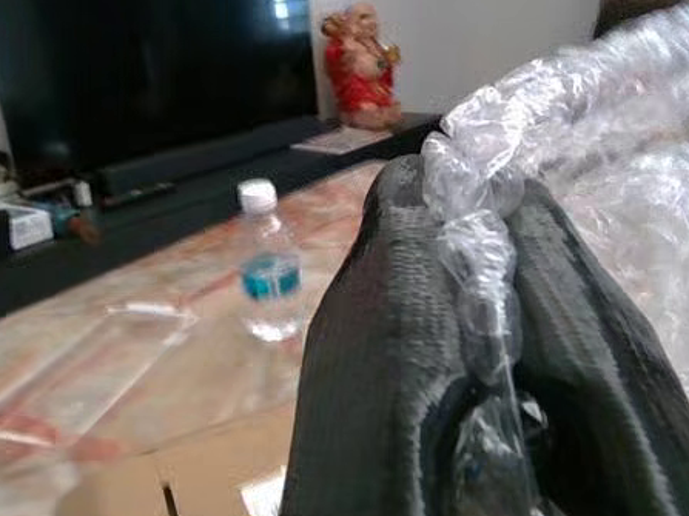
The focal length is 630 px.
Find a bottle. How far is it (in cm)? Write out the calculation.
Location: (270, 262)
Opposite edges: (268, 180), (274, 340)
Span in pixels = √((274 - 268)² + (340 - 180)²) = 160 px
True span ≈ 13.8 cm
Distance from the camera = focal length × true span / span in pixels = 630 × 13.8 / 160 = 54.3 cm
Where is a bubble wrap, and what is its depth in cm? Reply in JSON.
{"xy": [685, 133], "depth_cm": 11.6}
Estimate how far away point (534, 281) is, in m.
0.06
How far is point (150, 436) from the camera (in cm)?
42.8
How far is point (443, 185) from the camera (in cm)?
7.5
